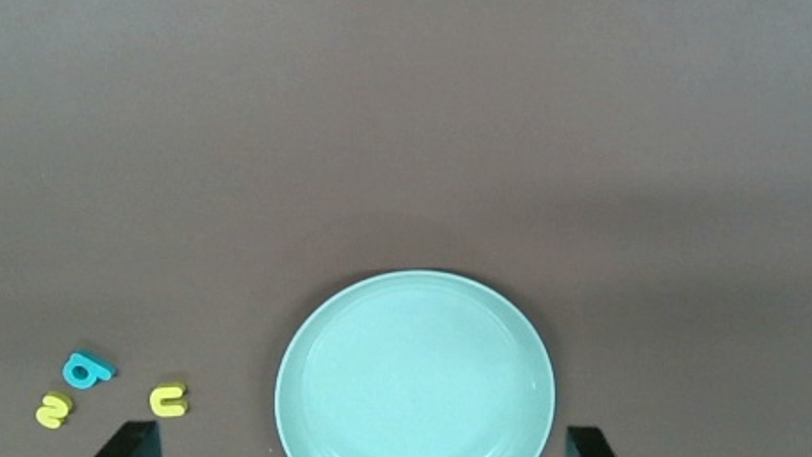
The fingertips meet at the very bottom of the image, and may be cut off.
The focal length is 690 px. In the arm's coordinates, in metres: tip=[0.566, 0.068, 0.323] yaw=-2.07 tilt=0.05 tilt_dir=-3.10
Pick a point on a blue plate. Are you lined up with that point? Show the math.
Blue plate: at (416, 379)
Going straight down, the gripper lands at: (383, 203)
Error right in the image ≈ 0.021 m
Error up in the image ≈ -0.131 m
Image right, in the arm's axes = (cos(yaw), sin(yaw)) = (cos(-2.07), sin(-2.07)) = (-0.479, -0.878)
Image up, in the arm's axes = (-sin(yaw), cos(yaw)) = (0.878, -0.479)
Move = error right × image right + error up × image up = 0.021 × (-0.479, -0.878) + (-0.131) × (0.878, -0.479) = (-0.125, 0.044) m
Goal = tip + move = (0.566, 0.068) + (-0.125, 0.044) = (0.441, 0.112) m
Length of the move = √((-0.125)² + 0.044²) = 0.133 m
Lined up (within 0.02 m)? 0.133 ≥ 0.02, so no
